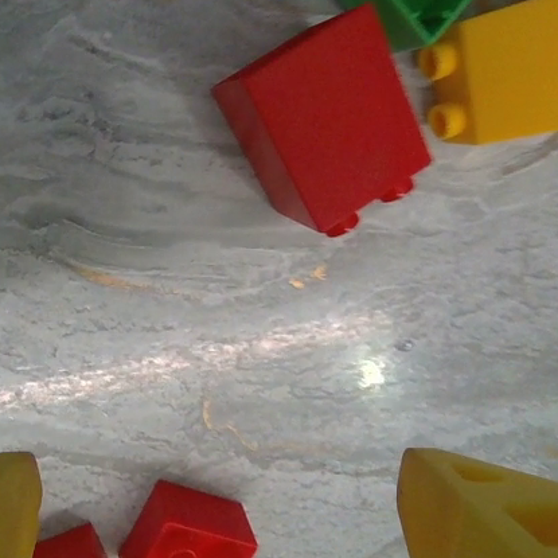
Is the robot hand farther right than the loose red brick at column 324, row 118? (Y/N)
N
From the viewpoint of the camera, is the yellow brick at column 533, row 59 to the right or left of the loose red brick at column 324, row 118?
right
Which vertical image direction gets the gripper out of the way of the yellow brick at column 533, row 59?
down
Would going 3 centimeters forward take the gripper's fingertips beyond the yellow brick at column 533, row 59? (Y/N)
N
